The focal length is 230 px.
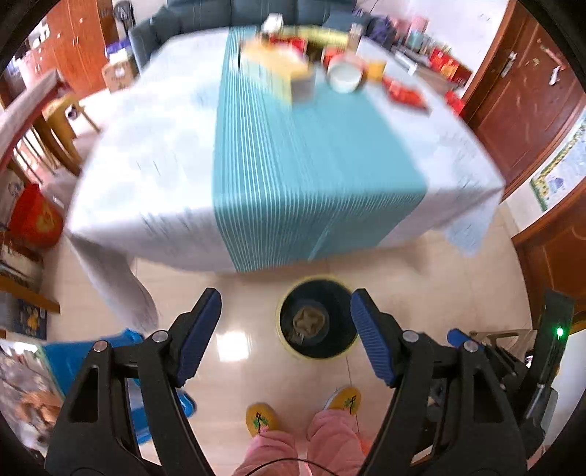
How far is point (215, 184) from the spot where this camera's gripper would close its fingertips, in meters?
0.138

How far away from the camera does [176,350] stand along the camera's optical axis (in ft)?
0.242

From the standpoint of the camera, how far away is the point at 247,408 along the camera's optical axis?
0.661 m

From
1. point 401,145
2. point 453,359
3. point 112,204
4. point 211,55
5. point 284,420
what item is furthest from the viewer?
point 284,420

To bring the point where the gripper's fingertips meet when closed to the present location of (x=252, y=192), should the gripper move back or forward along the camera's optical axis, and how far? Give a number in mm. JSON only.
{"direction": "forward", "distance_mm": 84}

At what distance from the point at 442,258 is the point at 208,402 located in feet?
4.235

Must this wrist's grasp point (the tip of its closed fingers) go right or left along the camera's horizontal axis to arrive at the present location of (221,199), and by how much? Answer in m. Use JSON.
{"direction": "left", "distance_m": 0.064}

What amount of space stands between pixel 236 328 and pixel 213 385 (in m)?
0.262

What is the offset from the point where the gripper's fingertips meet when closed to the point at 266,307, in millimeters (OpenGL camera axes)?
(-85, -265, -720)

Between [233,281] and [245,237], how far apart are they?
0.664m

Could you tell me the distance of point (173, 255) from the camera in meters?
0.266

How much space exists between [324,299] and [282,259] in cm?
53.3

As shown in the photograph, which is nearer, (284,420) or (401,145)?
(401,145)

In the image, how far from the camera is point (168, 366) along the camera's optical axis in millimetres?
67

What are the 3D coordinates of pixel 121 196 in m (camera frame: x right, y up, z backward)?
(-0.184, 0.038, -0.197)

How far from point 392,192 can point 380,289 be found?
0.771 meters

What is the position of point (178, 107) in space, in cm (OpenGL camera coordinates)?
(-16.3, 18.5, -27.1)

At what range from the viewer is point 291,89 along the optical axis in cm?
26.5

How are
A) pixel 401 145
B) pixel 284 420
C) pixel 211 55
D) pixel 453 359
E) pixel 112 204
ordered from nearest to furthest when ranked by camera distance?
pixel 453 359 < pixel 112 204 < pixel 401 145 < pixel 211 55 < pixel 284 420

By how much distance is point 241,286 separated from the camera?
2.861 ft

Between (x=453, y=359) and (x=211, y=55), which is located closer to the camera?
(x=453, y=359)

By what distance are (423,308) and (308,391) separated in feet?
2.049

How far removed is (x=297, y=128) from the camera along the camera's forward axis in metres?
0.268

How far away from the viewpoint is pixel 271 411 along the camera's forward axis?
2.156 feet

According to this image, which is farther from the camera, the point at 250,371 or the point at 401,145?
the point at 250,371

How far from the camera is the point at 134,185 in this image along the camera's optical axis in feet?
0.671

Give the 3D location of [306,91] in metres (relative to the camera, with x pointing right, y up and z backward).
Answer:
(0.026, 0.203, -0.283)
